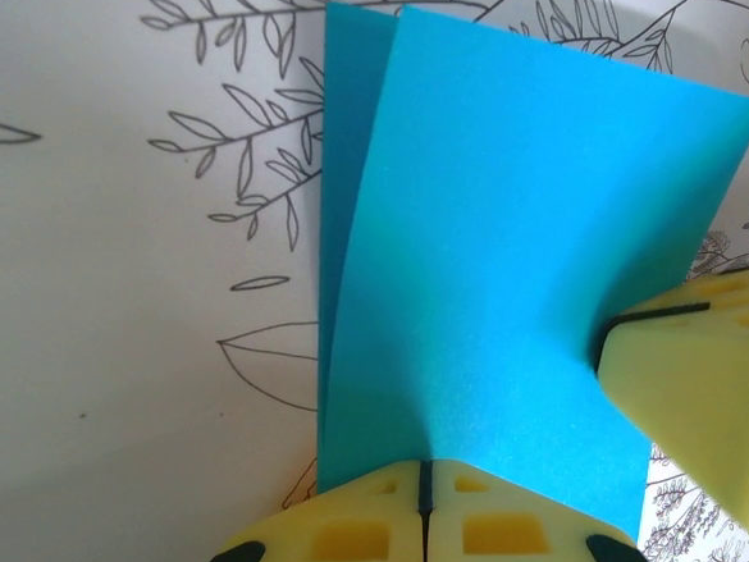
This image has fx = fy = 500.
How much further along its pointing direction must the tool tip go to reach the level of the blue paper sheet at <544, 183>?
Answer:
about 20 mm
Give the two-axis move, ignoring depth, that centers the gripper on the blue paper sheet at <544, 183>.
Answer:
22 mm right; 52 mm up
